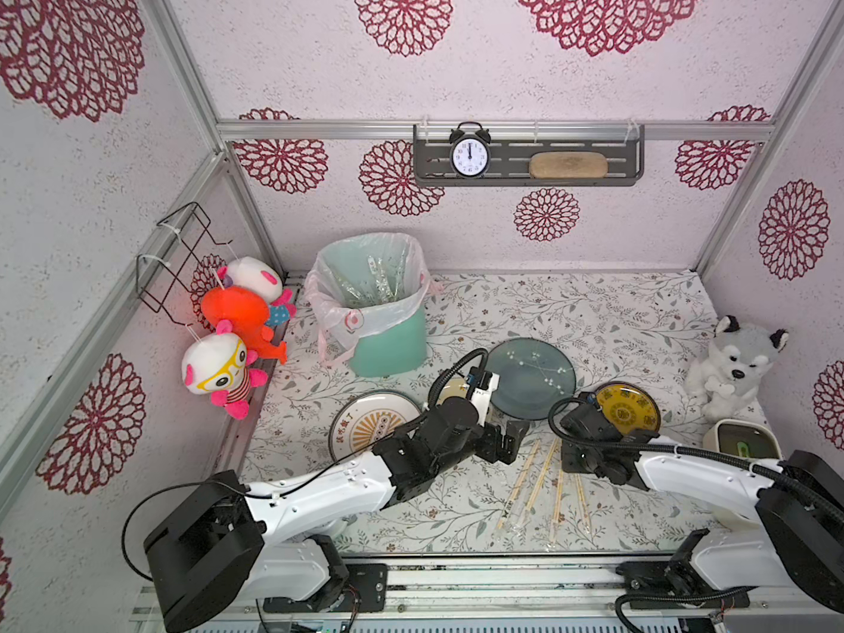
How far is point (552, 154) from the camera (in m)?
0.927
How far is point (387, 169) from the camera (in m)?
1.039
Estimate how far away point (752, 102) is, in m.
0.921
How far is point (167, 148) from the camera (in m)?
0.823
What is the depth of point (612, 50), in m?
0.845
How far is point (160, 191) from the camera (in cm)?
80.6
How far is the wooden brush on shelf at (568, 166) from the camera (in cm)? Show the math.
Actual size: about 17.4 cm
Edge pixels: (527, 166), (610, 166)
Size in pixels = 610 - 527 = 83 px
Focal length: about 440 px
Depth = focal length * actual size / size in pixels = 440 * 17.4 / 83 = 92.2 cm
